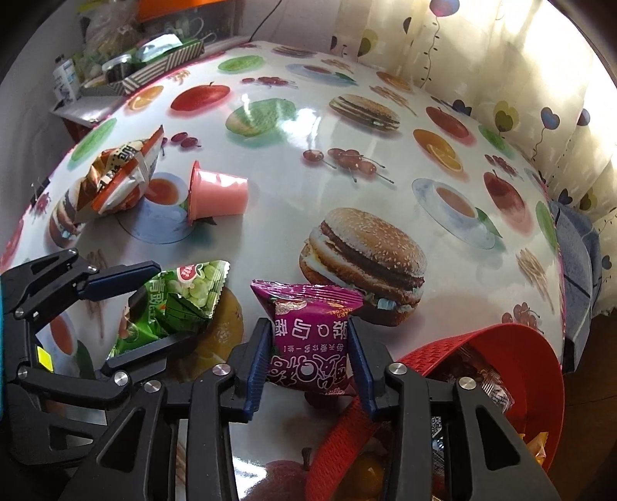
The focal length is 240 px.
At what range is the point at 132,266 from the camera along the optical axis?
0.118 metres

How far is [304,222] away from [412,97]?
338 millimetres

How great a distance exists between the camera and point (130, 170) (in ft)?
0.426

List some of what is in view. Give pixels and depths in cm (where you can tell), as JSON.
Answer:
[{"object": "blue cloth", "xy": [579, 251]}, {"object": "purple snack bag", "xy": [310, 339], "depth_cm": 10.9}, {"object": "tablecloth", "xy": [366, 153], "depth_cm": 21.8}, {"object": "red basket", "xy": [540, 354]}, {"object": "striped tray", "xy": [154, 65]}]

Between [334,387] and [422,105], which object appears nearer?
[334,387]

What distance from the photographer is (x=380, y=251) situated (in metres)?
0.174

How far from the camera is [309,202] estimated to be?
185 mm

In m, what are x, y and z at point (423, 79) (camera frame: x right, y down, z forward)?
(0.235, -0.370, 0.330)

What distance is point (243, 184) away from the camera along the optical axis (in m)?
0.156

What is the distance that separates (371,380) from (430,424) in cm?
2.7

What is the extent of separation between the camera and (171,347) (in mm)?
98

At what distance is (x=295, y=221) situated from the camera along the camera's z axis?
6.95 inches

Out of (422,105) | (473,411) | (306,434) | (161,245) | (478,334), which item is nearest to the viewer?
(473,411)

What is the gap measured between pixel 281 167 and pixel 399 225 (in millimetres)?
114

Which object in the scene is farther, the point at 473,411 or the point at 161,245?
the point at 161,245

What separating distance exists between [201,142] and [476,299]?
302 millimetres

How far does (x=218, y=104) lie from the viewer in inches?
9.29

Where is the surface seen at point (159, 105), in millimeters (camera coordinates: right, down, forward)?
(-213, -223, 233)
